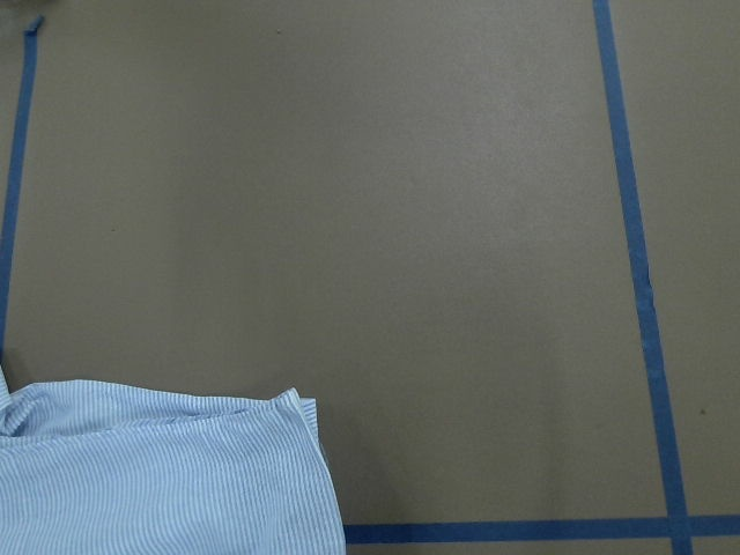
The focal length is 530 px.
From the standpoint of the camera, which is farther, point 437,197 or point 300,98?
point 300,98

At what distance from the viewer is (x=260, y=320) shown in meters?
0.324

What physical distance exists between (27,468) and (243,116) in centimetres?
25.3

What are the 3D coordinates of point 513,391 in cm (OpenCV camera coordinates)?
(8.0, 6.5, 29.9)

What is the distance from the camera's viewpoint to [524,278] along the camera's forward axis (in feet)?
1.026

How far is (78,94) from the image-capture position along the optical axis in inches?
14.80

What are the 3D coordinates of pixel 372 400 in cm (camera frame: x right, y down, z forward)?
(0.1, 7.2, 30.6)

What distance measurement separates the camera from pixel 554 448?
0.950ft

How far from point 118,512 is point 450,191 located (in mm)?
270

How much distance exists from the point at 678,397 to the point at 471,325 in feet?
0.381

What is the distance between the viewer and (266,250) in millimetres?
334

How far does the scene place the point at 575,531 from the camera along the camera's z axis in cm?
27.9

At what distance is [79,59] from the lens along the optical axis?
0.382 metres

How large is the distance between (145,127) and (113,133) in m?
0.022

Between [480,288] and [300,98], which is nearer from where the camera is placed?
[480,288]

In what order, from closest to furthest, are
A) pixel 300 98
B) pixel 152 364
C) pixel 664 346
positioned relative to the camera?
pixel 664 346 < pixel 152 364 < pixel 300 98

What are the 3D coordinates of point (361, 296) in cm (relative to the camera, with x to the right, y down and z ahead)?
(-0.6, 1.2, 32.1)

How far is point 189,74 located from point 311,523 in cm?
30.0

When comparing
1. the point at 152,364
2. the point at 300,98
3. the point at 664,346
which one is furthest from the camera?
the point at 300,98

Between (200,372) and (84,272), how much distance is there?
0.342 ft

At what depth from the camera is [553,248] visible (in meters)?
0.315

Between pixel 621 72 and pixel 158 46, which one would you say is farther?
pixel 158 46

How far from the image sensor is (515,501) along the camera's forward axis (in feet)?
0.937
